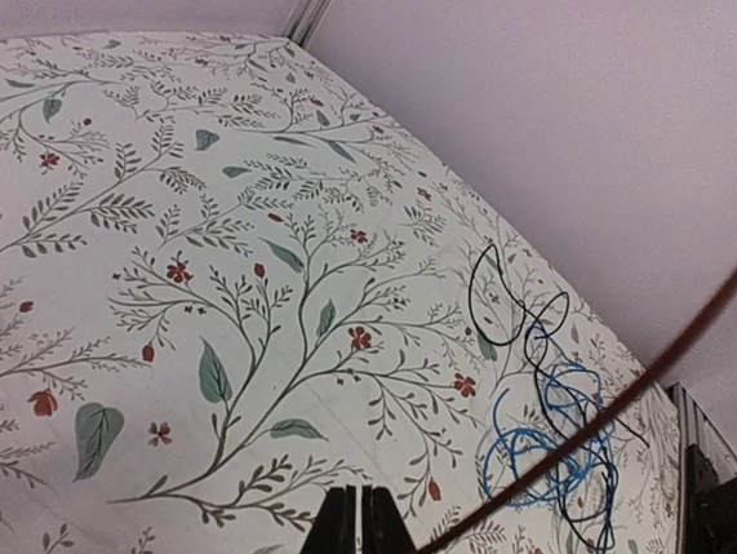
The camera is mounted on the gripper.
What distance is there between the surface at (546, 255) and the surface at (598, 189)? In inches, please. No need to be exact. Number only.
4
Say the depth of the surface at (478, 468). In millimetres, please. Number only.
227
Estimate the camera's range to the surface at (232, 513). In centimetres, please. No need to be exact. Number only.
15
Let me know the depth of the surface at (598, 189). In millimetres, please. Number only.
465
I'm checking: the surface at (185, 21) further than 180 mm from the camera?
Yes
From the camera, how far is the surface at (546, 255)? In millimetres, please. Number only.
525
